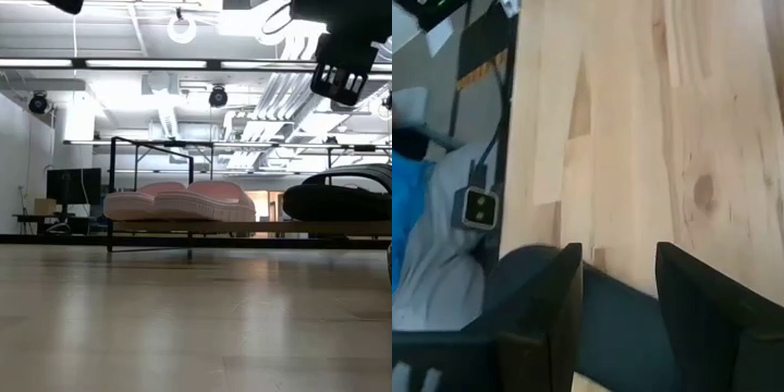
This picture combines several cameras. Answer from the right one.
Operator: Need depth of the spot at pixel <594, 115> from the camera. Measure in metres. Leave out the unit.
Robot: 0.386
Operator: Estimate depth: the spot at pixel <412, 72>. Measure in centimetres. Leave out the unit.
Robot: 290.1
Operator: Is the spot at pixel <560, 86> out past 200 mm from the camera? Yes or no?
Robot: yes
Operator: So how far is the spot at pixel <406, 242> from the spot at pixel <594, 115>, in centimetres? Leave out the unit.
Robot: 70.9
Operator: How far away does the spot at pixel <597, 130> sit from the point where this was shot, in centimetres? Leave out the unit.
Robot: 38.0
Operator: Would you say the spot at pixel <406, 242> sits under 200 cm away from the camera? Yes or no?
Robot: yes
